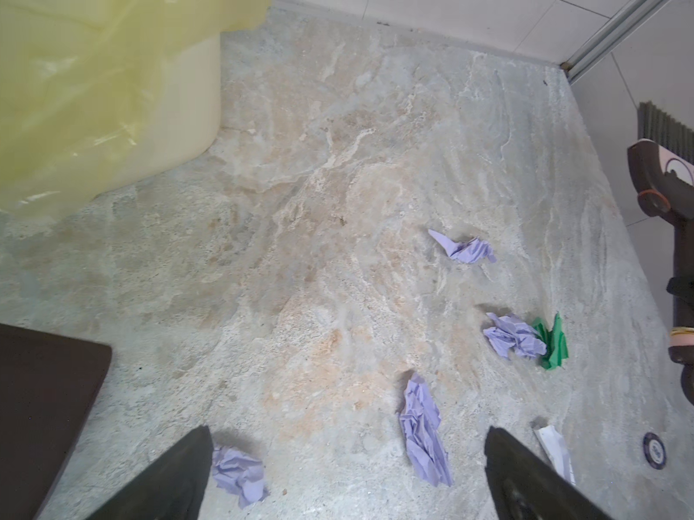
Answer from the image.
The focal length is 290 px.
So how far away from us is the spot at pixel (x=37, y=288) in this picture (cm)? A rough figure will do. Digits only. 22
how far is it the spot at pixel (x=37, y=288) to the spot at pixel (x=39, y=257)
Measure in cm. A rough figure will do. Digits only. 2
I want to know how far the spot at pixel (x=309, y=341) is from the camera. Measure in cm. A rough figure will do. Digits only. 27
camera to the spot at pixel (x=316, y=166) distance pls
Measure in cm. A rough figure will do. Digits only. 33
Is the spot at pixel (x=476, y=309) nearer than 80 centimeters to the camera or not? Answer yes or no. yes
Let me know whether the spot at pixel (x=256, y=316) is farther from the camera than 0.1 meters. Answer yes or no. yes
